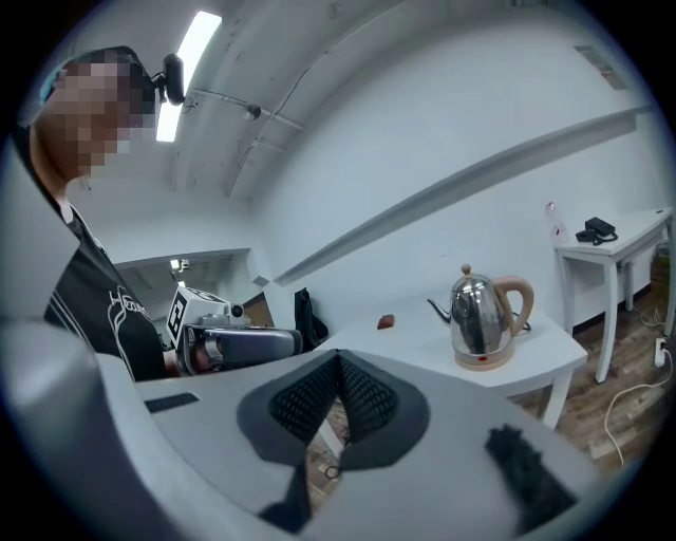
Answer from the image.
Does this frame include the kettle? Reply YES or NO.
YES.
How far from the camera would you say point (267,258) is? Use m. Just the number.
2.32
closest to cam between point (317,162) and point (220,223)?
point (317,162)
